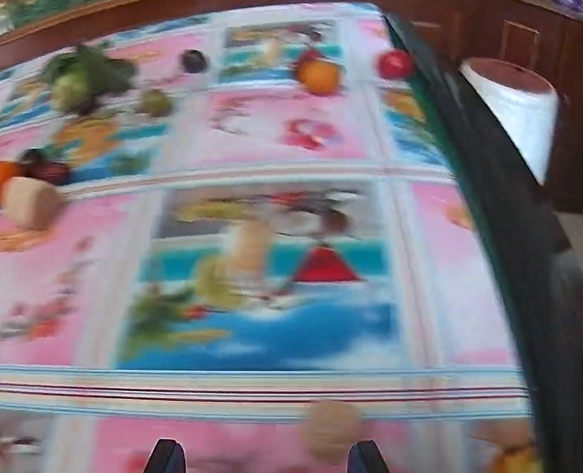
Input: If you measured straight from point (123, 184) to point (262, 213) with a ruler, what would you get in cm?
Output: 10.4
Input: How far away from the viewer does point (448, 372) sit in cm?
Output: 16.4
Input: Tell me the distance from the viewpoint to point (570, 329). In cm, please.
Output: 17.1
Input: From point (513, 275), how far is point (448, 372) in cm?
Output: 7.0
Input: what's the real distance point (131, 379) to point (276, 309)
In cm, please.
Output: 7.1
